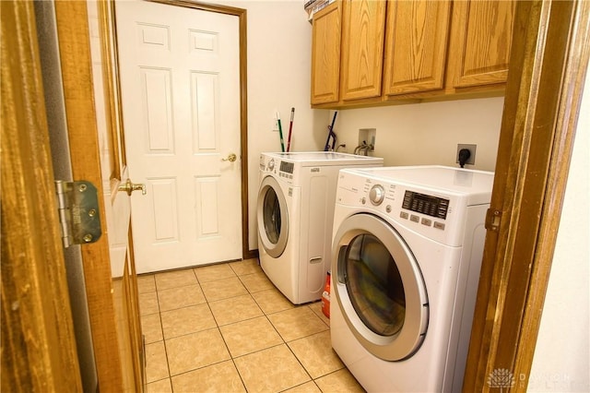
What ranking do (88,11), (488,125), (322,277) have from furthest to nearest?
1. (322,277)
2. (488,125)
3. (88,11)

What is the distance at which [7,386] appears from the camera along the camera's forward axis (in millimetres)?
330

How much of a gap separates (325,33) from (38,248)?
96.6 inches

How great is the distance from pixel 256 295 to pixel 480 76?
1864 millimetres

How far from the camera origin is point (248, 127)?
2.61 metres

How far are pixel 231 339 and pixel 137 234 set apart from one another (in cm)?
119

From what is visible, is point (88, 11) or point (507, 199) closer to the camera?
point (88, 11)

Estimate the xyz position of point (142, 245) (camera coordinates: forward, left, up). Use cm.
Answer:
(246, 120, -39)

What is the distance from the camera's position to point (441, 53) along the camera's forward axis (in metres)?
1.49

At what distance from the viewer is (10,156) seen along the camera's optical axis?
0.99ft

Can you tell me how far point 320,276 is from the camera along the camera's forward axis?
211 centimetres

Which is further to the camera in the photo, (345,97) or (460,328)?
(345,97)

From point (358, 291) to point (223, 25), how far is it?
7.09 feet

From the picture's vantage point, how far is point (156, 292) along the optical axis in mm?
2250

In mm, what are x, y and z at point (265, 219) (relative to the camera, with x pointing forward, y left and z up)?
(2467, 237, -178)

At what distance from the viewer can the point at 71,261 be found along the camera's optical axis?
41 centimetres

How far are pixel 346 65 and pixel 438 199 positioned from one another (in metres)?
1.48

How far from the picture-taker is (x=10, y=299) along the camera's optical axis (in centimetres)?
32

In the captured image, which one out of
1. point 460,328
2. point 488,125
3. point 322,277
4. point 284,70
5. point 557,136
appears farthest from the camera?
point 284,70

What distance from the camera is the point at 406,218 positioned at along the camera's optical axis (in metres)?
1.09

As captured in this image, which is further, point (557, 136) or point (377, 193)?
point (377, 193)

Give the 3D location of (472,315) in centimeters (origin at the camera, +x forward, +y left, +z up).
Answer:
(109, -62, -41)

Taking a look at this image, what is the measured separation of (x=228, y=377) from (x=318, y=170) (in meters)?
1.21
